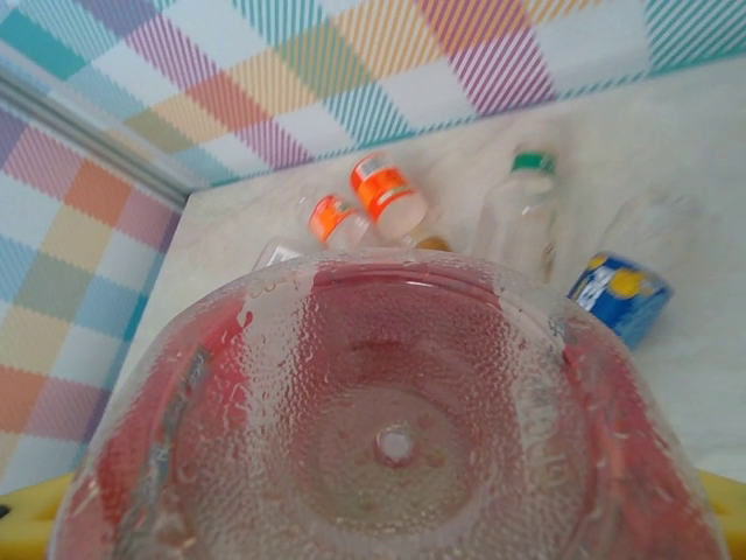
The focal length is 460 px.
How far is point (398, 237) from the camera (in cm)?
48.1
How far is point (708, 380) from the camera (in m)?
0.304
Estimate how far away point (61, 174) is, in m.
0.729
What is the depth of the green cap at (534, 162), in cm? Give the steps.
True span ≈ 3.4 cm
Edge pixels: (514, 160), (554, 164)
Apparent span = √((554 - 514)² + (164 - 160)²) = 40 px
Distance = focal length × true span / apparent span = 460 × 3.4 / 40 = 39.1 cm
